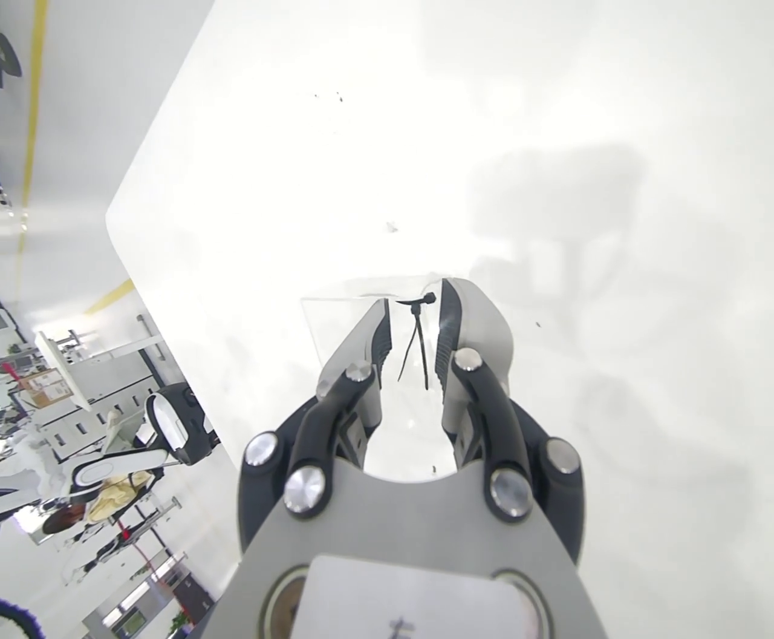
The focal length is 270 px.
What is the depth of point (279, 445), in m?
0.069
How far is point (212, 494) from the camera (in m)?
3.210
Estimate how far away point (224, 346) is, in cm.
35.9
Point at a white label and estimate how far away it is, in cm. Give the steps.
Location: (351, 598)
Edges: (302, 597), (519, 597)
Apparent size = 519 - 302 = 217 px
True size ~ 3.5 cm
Depth = focal length * true size / apparent size = 270 * 3.5 / 217 = 4.4 cm
